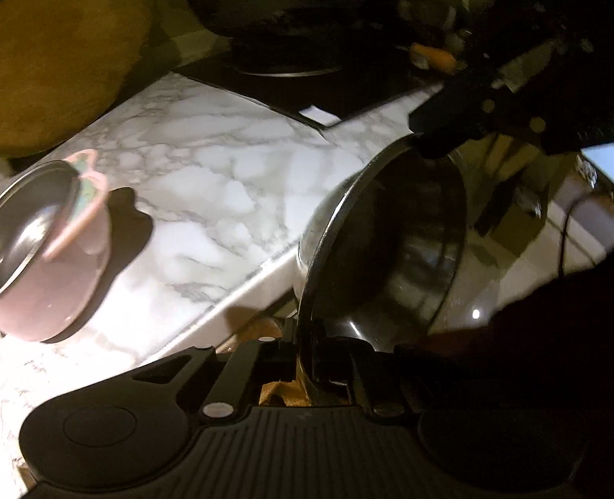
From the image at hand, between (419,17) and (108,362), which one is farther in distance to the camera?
(419,17)

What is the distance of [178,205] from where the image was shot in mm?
196

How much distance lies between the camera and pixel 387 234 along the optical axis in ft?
0.557

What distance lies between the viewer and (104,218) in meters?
0.146

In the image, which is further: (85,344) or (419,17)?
(419,17)

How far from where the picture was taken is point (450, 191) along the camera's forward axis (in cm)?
16.1

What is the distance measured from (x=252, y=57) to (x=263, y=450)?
1.545ft

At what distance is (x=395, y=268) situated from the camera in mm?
190

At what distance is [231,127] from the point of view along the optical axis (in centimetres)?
27.0

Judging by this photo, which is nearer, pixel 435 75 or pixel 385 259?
pixel 385 259

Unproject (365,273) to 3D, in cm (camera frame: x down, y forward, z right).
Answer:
(1.4, 17.0, 3.5)

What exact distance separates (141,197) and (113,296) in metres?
0.092

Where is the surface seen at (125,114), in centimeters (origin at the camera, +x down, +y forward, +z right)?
(-20.0, 33.5, -26.6)

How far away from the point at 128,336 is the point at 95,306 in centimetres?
3.9

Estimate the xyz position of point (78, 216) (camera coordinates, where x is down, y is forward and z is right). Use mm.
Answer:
(-18, 120, -121)

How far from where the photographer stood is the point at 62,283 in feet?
0.390

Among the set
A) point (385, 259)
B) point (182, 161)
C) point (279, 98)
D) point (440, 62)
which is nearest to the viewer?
point (385, 259)

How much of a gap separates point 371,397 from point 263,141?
0.771 ft

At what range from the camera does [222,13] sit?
0.917 ft

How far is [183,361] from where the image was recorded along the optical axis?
0.078 metres

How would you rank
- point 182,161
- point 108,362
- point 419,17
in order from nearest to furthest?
1. point 108,362
2. point 182,161
3. point 419,17

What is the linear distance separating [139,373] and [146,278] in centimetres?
10.4

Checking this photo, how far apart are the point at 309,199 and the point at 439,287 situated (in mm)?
105
